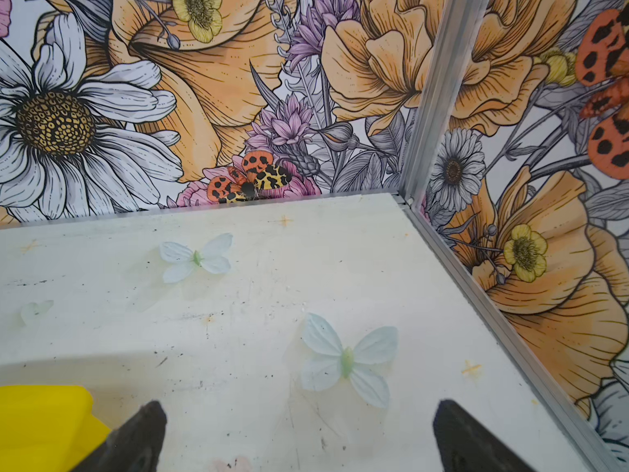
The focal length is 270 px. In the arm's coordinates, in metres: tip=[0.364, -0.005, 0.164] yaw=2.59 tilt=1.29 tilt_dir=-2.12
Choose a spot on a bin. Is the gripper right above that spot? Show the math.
Bin: at (0, 428)
Spot straight below the gripper: below the picture
Offset right in the picture ≈ -0.209 m
Offset up in the picture ≈ 0.030 m
Picture right, in the arm's axes = (cos(yaw), sin(yaw)) = (cos(2.59), sin(2.59)) = (-0.852, 0.524)
Picture up, in the arm's axes = (-sin(yaw), cos(yaw)) = (-0.524, -0.852)
Move = offset right × picture right + offset up × picture up = -0.209 × (-0.852, 0.524) + 0.030 × (-0.524, -0.852) = (0.162, -0.135) m
Goal = tip + move = (0.364, -0.005) + (0.162, -0.135) = (0.526, -0.140) m
Length of the move = √(0.162² + (-0.135)²) = 0.211 m
Lined up (within 0.02 m)? 0.211 ≥ 0.02, so no
